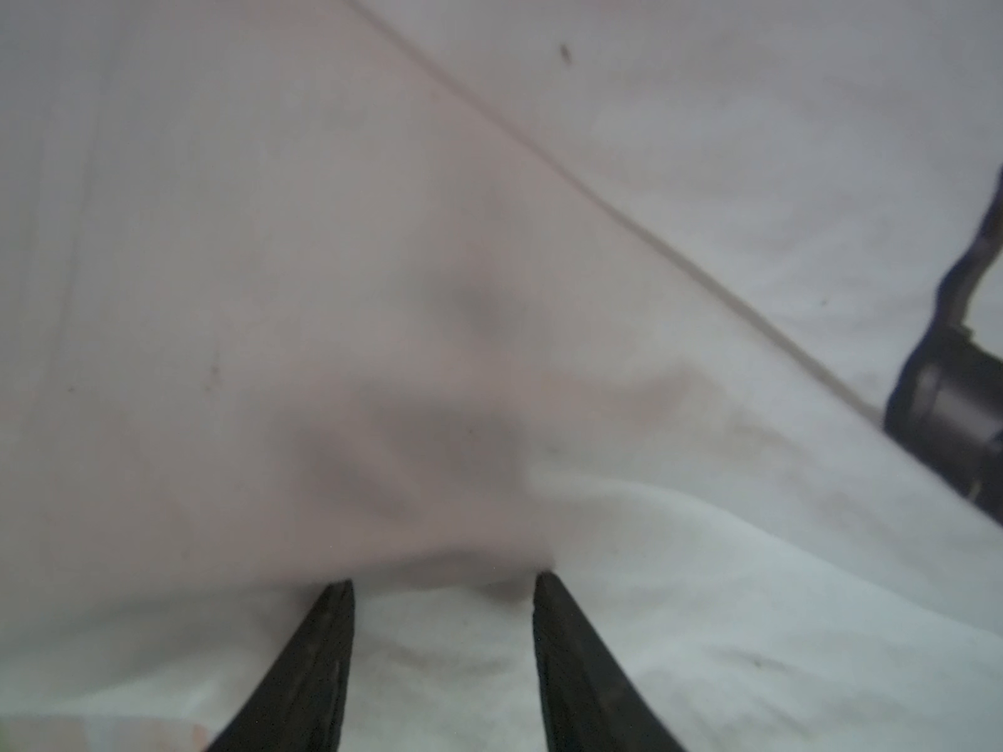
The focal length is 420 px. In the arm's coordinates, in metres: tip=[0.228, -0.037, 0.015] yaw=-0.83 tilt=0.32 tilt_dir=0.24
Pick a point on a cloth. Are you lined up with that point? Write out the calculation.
Cloth: at (291, 346)
Spot straight below the gripper: (437, 584)
Gap right in the image ≈ -0.029 m
Gap up in the image ≈ 0.055 m
Image right, in the arm's axes = (cos(yaw), sin(yaw)) = (cos(-0.83), sin(-0.83)) = (0.675, -0.738)
Image up, in the arm's axes = (-sin(yaw), cos(yaw)) = (0.738, 0.675)
Move = gap right × image right + gap up × image up = -0.029 × (0.675, -0.738) + 0.055 × (0.738, 0.675) = (0.021, 0.059) m
Goal = tip + move = (0.228, -0.037) + (0.021, 0.059) = (0.249, 0.022) m
Distance to move = √(0.021² + 0.059²) = 0.063 m
Lined up (within 0.02 m)? 0.063 ≥ 0.02, so no
